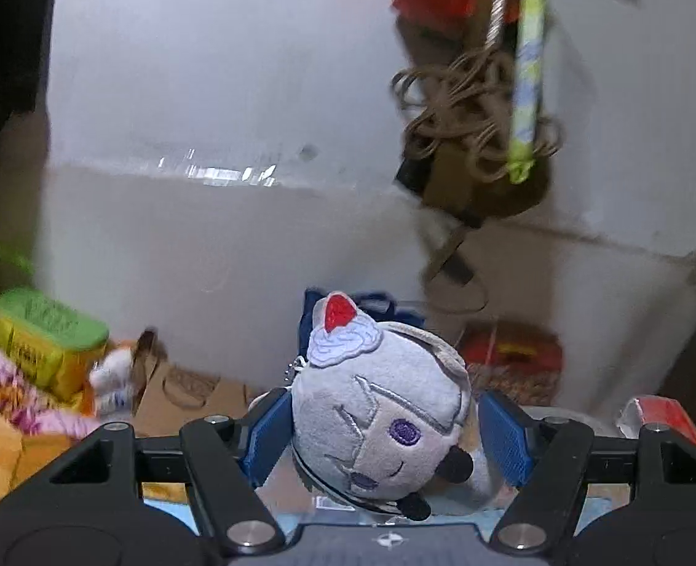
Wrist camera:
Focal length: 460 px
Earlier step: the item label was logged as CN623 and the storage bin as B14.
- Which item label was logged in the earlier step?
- CN623
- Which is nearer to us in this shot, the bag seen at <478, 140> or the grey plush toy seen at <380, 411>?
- the grey plush toy
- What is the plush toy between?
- The plush toy is between the two blue pads of the gripper.
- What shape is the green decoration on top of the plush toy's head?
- It isn't green; it's white and red, like cream with a strawberry.
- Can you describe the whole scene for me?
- A gripper with black arms and blue pads is around a round, pale grey plush toy with an embroidered face. Behind it is a cluttered area with a yellow and green package, brown and red items, and a plain pale wall. A bundle of brown cord hangs on the wall at the upper right.
